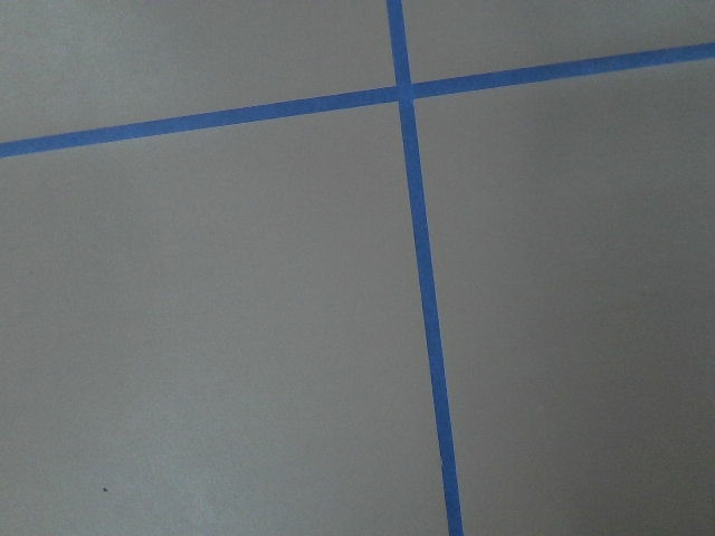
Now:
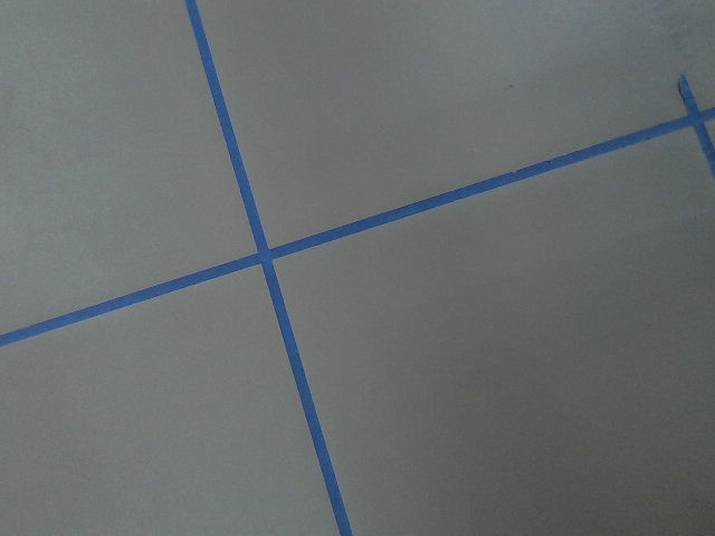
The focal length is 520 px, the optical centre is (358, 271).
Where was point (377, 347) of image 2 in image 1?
[526, 240]
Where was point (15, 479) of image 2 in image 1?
[46, 320]
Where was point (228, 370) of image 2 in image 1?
[330, 234]
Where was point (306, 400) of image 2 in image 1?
[423, 289]
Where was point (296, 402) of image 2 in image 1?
[410, 289]
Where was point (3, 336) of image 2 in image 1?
[43, 140]
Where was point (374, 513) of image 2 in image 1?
[481, 435]
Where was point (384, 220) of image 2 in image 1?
[573, 72]
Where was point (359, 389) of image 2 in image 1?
[492, 287]
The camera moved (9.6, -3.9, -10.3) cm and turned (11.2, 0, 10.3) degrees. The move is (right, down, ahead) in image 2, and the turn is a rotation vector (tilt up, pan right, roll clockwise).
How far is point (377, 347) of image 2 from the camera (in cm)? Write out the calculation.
Match in image 1: (526, 240)
Lens distortion: small
Corrected for the turn = (526, 240) rotated by (-11.2, 0, -10.3) degrees = (527, 312)
Parallax in x = 527 - 377 = 150 px
Pixels from centre = 527 - 358 = 169 px
Depth = (focal length × move right - pixels from centre × move ahead) / parallax = (520 × 9.6 - 169 × (-10.3)) / 150 = (4992 - (-1740.7)) / 150 = 6732.7 / 150 = 44.9 cm
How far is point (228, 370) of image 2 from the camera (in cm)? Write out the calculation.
Match in image 1: (330, 234)
Lens distortion: small
Corrected for the turn = (330, 234) rotated by (-11.2, 0, -10.3) degrees = (333, 341)
Parallax in x = 333 - 228 = 105 px
Pixels from centre = 333 - 358 = -25 px
Depth = (focal length × move right - pixels from centre × move ahead) / parallax = (520 × 9.6 - (-25) × (-10.3)) / 105 = (4992 - 257.5) / 105 = 4734.5 / 105 = 45.1 cm
